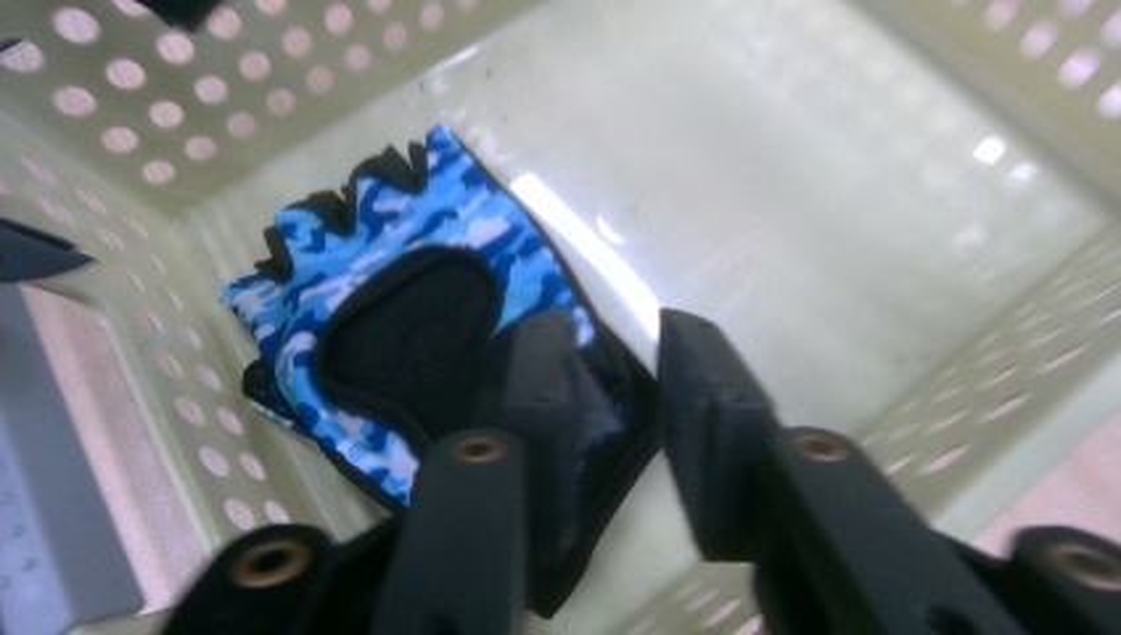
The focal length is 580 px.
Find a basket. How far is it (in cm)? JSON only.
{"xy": [823, 168], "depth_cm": 19.8}
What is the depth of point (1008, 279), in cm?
18.1
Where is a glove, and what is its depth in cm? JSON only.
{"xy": [413, 263], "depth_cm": 16.7}
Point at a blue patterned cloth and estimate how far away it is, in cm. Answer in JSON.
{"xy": [461, 215], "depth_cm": 17.5}
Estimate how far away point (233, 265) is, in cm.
19.6
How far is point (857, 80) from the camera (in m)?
0.209
